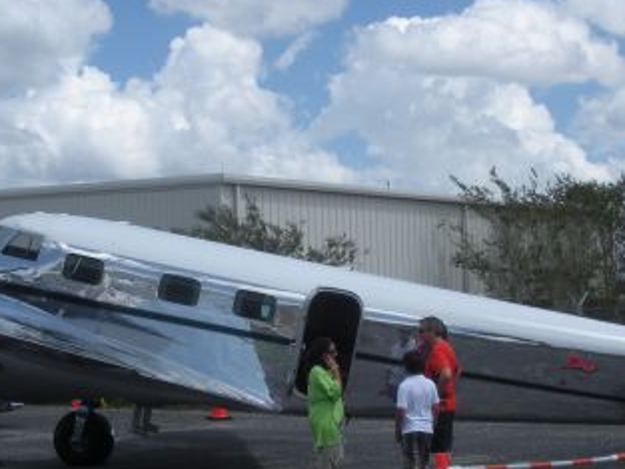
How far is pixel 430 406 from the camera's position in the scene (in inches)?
413

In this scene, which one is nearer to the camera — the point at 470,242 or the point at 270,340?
the point at 270,340

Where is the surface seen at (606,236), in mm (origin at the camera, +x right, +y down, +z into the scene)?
(9571, 69, 38276)

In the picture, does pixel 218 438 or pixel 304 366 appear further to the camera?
pixel 218 438

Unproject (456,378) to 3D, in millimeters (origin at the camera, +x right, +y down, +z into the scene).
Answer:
(1426, 1426, 11706)

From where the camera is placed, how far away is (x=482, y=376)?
1201cm

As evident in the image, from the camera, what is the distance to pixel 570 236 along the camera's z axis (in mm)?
38261

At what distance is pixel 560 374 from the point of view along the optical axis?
39.2ft

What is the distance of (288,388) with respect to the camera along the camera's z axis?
11.7 m

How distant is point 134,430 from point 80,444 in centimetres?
113

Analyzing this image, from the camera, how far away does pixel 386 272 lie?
37.8 metres

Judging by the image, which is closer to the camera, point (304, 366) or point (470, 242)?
point (304, 366)

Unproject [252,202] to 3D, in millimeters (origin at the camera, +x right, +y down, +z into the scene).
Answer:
(-1697, -906, 33776)

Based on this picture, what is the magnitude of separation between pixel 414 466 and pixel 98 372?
3.15 metres

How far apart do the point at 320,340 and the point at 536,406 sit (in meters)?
2.45

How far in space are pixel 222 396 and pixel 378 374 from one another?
1659 millimetres

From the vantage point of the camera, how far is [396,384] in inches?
474

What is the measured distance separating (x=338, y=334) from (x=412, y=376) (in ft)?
4.67

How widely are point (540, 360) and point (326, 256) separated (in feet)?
75.3

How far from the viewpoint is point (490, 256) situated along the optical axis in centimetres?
3902

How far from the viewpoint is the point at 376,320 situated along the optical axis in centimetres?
1197

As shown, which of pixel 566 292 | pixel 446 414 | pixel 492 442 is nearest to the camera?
pixel 446 414

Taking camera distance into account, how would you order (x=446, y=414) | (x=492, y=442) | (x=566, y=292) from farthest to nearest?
(x=566, y=292)
(x=492, y=442)
(x=446, y=414)
